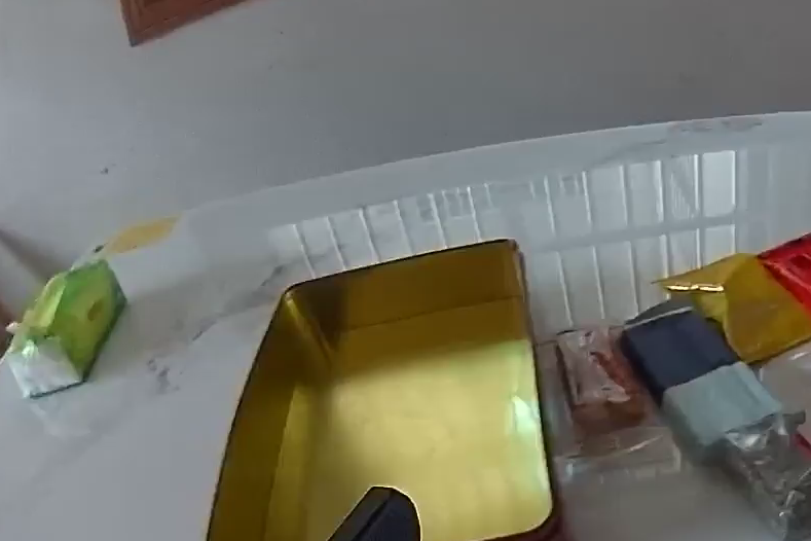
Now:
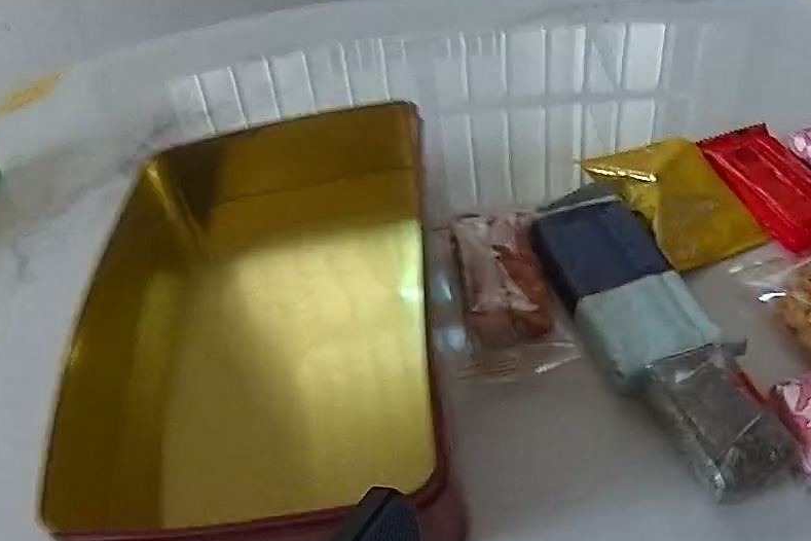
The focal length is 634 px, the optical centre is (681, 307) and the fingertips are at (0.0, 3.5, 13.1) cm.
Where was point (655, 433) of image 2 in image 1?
[733, 492]
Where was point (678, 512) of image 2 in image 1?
out of view
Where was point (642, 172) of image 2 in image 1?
[712, 284]
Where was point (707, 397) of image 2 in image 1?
[771, 455]
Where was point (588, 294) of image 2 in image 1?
[671, 386]
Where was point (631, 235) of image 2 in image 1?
[705, 336]
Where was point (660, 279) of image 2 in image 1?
[731, 369]
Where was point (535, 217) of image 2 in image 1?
[624, 329]
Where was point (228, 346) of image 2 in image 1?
[363, 443]
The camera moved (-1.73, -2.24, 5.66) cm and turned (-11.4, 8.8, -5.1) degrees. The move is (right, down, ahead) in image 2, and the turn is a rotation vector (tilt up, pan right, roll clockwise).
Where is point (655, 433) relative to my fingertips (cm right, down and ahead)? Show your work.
Same point in image 1: (733, 492)
Lens distortion: too large to triangulate
Estimated depth ≈ 25.7 cm
Right of the camera = (x - centre x) × depth / focal length = (655 - 681) × 25.7 / 634 = -1.1 cm
Down from the camera = (y - centre y) × depth / focal length = (433 - 307) × 25.7 / 634 = 5.1 cm
From the fingertips = (right, down, depth) - fingertips = (-1.1, 5.1, 25.7) - (0.0, 3.5, 13.1) = (-1.1, 1.6, 12.6) cm
Is that point where the fingertips would close? no
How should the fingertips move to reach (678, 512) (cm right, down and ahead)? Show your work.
Same point in image 1: out of view, so can't triangulate
Estimated depth ≈ 23.5 cm
Right of the camera ≈ -0.1 cm
Down from the camera ≈ 7.9 cm
From the fingertips = (right, down, depth) - fingertips = (-0.1, 7.9, 23.5) - (0.0, 3.5, 13.1) = (-0.1, 4.4, 10.4) cm
Is that point where the fingertips would close? no
